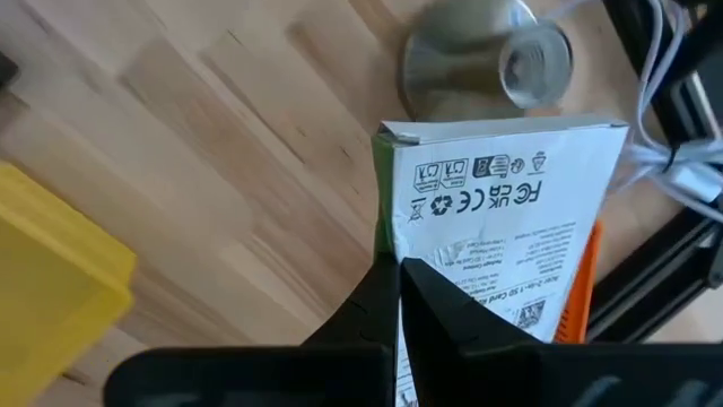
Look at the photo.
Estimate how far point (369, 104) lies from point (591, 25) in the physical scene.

Around 17.3 cm, point to point.

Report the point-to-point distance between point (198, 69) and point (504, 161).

Straight line: 19.5 cm.

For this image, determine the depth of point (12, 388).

Depth: 20.4 cm.

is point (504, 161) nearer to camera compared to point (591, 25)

Yes

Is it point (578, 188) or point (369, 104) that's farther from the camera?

I think point (369, 104).

